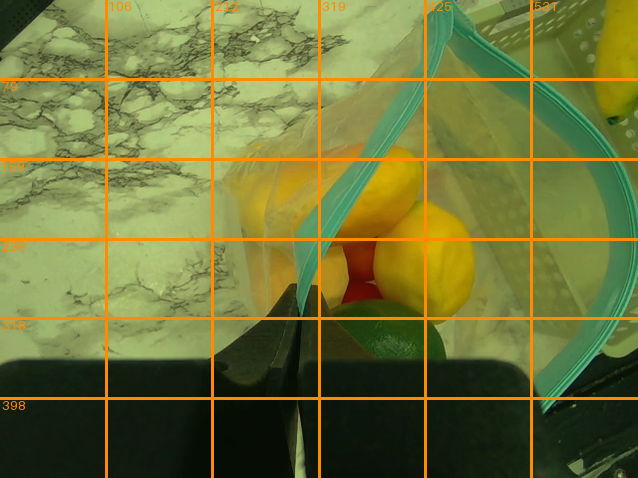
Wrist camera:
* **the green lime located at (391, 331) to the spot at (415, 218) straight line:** 7.6 centimetres
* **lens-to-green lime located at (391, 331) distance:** 20.9 centimetres
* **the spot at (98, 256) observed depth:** 31.8 centimetres
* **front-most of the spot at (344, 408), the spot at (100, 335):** The spot at (344, 408)
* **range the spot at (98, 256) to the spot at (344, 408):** 34.2 centimetres
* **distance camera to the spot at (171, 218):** 33.2 centimetres
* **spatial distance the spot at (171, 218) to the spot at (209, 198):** 3.6 centimetres
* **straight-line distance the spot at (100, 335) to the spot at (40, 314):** 4.8 centimetres
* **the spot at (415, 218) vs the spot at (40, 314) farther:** The spot at (40, 314)
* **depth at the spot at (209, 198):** 34.0 centimetres
